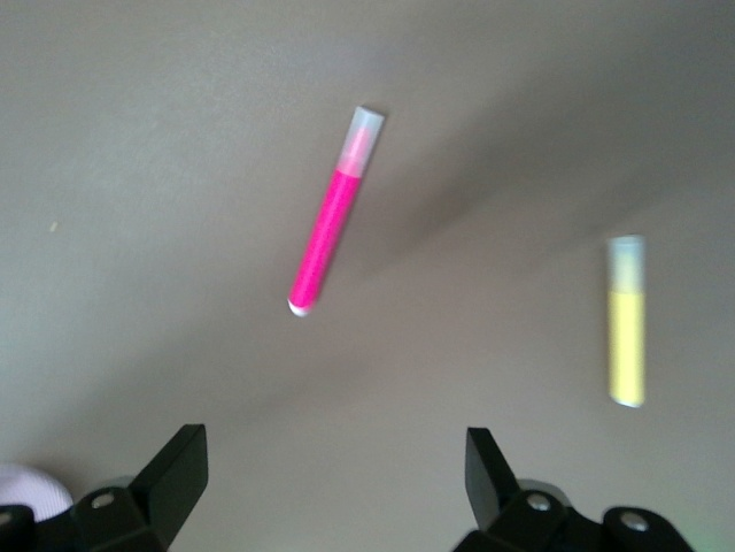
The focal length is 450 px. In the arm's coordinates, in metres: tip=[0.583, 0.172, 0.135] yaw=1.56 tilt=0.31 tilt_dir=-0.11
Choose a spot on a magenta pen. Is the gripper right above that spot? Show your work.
Magenta pen: pixel (365, 125)
Going straight down, the gripper lands at: (358, 278)
Offset right in the image ≈ 0.006 m
Offset up in the image ≈ 0.096 m
Image right, in the arm's axes = (cos(yaw), sin(yaw)) = (cos(1.56), sin(1.56)) = (0.011, 1.000)
Image up, in the arm's axes = (-sin(yaw), cos(yaw)) = (-1.000, 0.011)
Move = offset right * image right + offset up * image up = 0.006 * (0.011, 1.000) + 0.096 * (-1.000, 0.011) = (-0.096, 0.007) m
Goal = tip + move = (0.583, 0.172) + (-0.096, 0.007) = (0.487, 0.179) m
Distance to move = sqrt((-0.096)^2 + 0.007^2) = 0.096 m
Lined up (within 0.02 m)? 0.096 >= 0.02, so no
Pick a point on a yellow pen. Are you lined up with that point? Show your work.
Yellow pen: pixel (626, 292)
Going straight down, the gripper lands at: (358, 278)
Offset right in the image ≈ 0.174 m
Offset up in the image ≈ -0.006 m
Image right, in the arm's axes = (cos(yaw), sin(yaw)) = (cos(1.56), sin(1.56)) = (0.011, 1.000)
Image up, in the arm's axes = (-sin(yaw), cos(yaw)) = (-1.000, 0.011)
Move = offset right * image right + offset up * image up = 0.174 * (0.011, 1.000) + (-0.006) * (-1.000, 0.011) = (0.008, 0.174) m
Goal = tip + move = (0.583, 0.172) + (0.008, 0.174) = (0.591, 0.346) m
Distance to move = sqrt(0.008^2 + 0.174^2) = 0.174 m
Lined up (within 0.02 m)? 0.174 >= 0.02, so no
